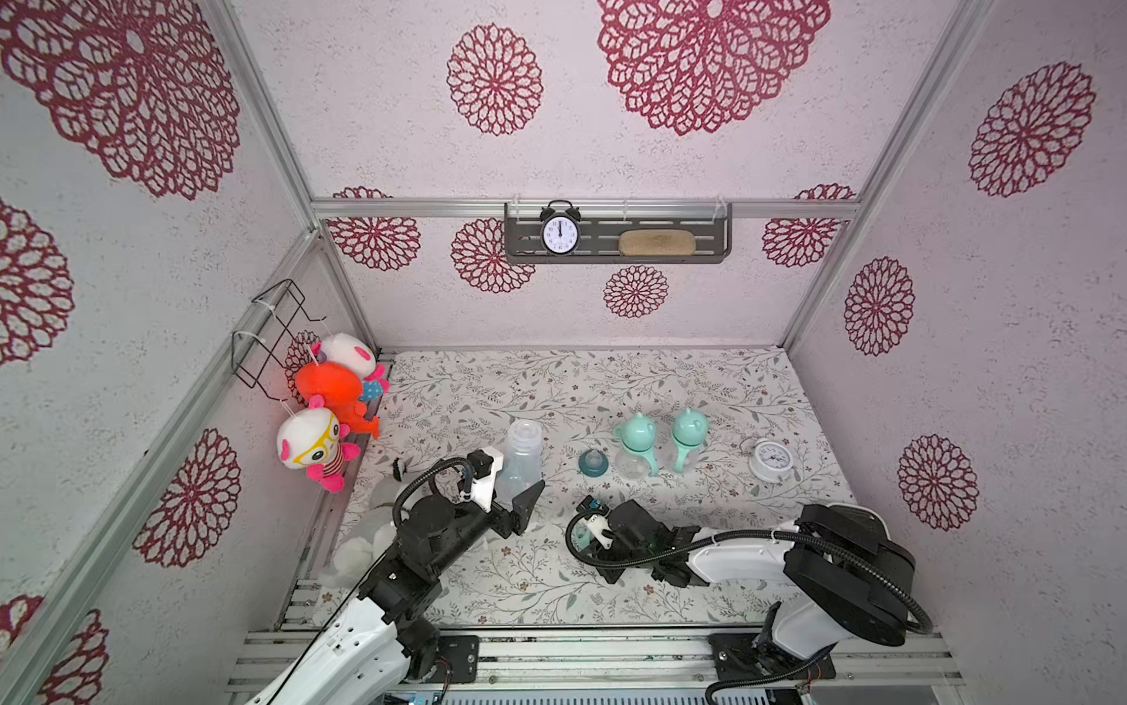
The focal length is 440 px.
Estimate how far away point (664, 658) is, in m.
0.770
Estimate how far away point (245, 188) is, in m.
0.781
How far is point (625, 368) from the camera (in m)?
1.195
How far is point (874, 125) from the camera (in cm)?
84.1
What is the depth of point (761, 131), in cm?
84.3
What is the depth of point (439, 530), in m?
0.550
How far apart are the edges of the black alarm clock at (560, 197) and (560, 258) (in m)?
0.130
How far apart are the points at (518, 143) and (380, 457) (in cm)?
74.2
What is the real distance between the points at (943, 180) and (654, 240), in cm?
50.6
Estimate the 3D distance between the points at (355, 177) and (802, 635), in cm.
112.6
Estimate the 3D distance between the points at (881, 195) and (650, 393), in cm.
64.5
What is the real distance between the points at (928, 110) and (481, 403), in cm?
107.9
